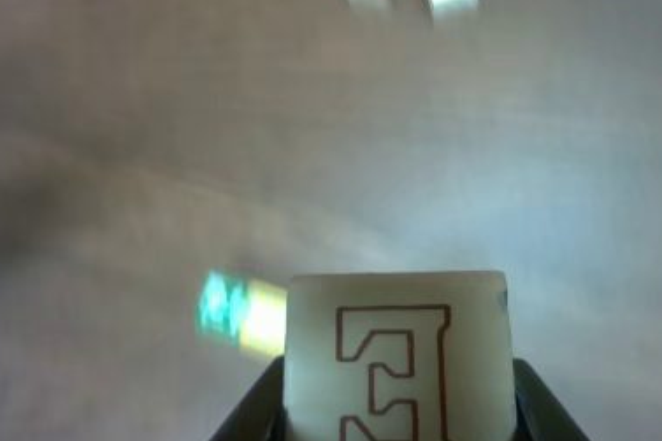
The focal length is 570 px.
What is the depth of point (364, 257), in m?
0.38
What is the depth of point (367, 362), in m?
0.08
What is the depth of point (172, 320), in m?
0.38
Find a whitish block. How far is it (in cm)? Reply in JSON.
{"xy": [399, 380], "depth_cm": 7.7}
